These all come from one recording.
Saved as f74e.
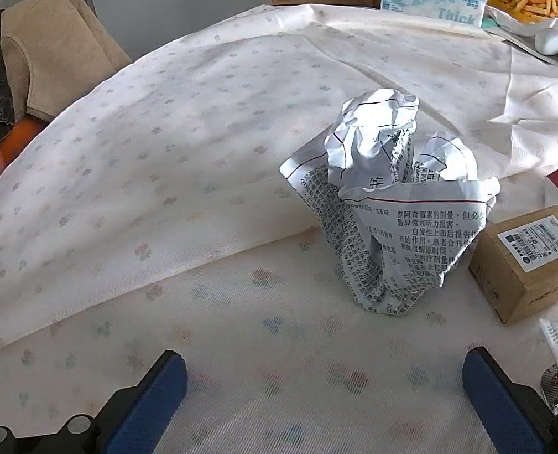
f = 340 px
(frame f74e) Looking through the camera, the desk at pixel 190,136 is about 0.21 meters away.
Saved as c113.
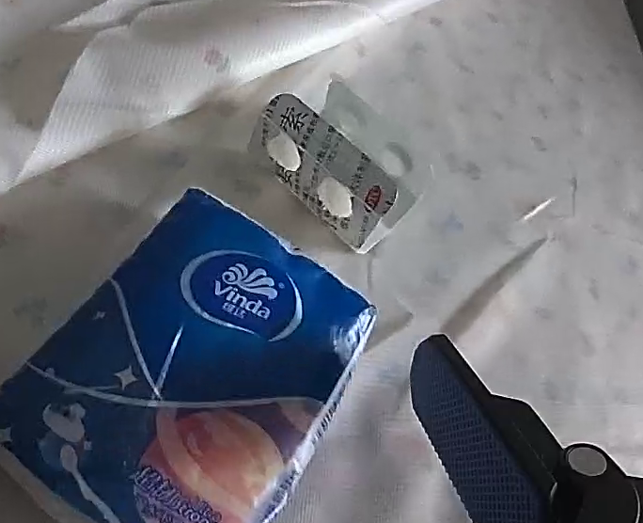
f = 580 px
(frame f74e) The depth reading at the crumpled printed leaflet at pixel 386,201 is 0.09 meters.
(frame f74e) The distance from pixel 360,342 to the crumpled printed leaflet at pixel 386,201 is 0.05 meters.
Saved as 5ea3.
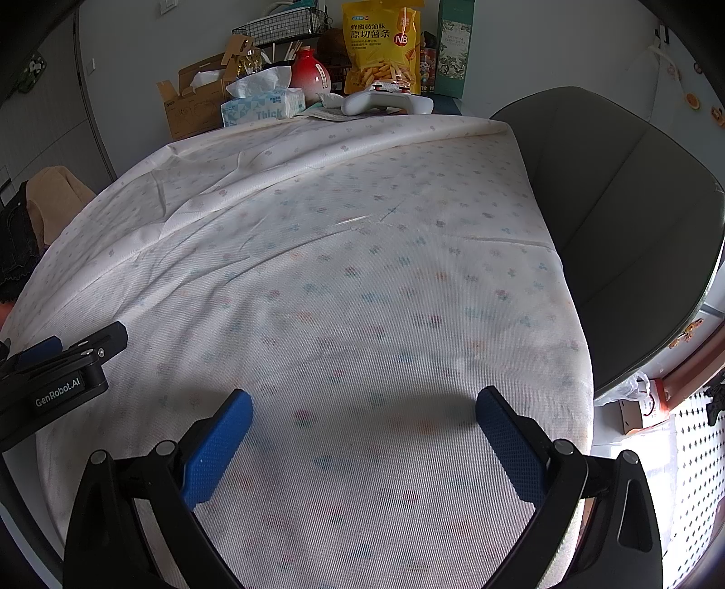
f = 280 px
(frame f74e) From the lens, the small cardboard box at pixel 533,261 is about 0.10 meters away.
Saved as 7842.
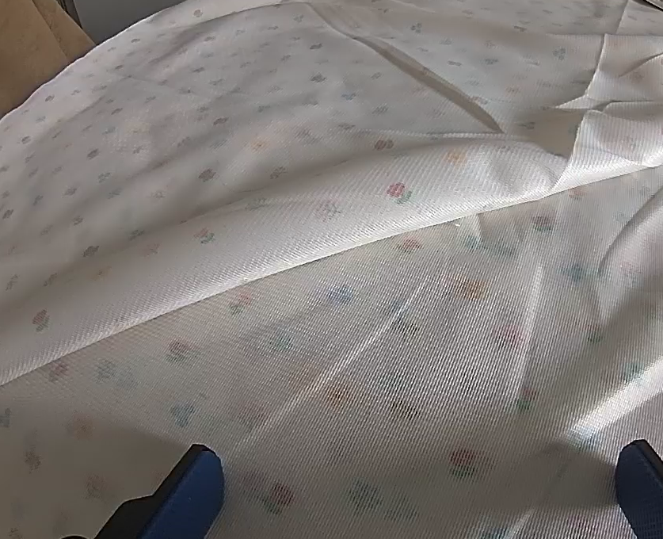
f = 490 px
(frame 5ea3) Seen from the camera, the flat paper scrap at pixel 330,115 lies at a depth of 0.38 meters.
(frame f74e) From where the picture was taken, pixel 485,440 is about 0.08 meters away.
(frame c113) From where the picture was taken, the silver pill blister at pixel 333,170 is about 0.14 meters away.
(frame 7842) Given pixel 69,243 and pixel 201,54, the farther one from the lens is pixel 201,54.
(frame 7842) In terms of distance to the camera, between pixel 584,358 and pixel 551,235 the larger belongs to pixel 551,235.
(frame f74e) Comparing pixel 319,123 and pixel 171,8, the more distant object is pixel 171,8.
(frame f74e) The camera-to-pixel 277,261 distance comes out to 0.14 meters.
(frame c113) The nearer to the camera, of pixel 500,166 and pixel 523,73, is pixel 500,166.
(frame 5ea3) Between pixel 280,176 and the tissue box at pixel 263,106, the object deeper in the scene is the tissue box at pixel 263,106.
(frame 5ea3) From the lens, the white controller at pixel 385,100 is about 0.36 meters away.
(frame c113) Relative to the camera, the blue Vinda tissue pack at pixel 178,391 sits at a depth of 0.10 meters.
